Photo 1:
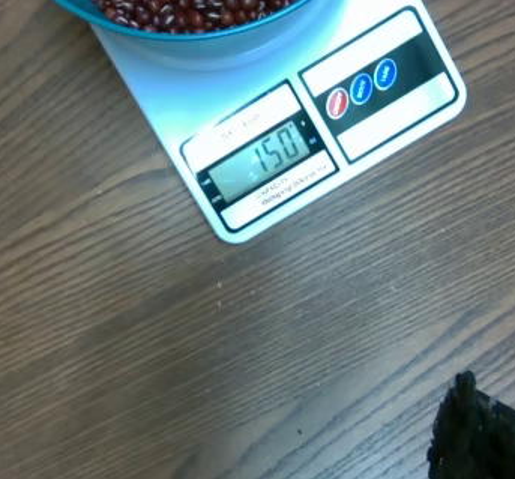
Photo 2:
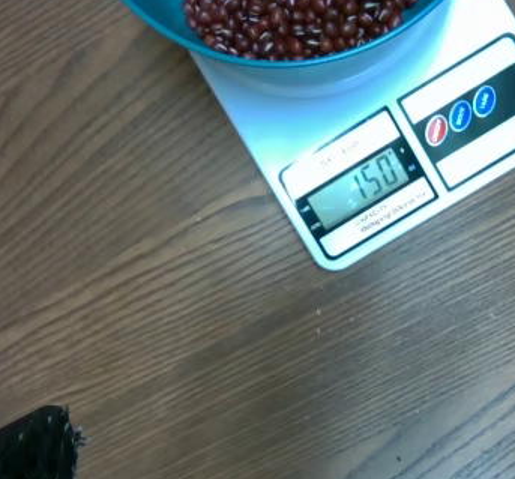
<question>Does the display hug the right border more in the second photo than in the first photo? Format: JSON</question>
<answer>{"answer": "yes"}</answer>
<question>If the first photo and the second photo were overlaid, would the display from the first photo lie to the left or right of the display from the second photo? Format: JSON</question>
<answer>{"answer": "left"}</answer>
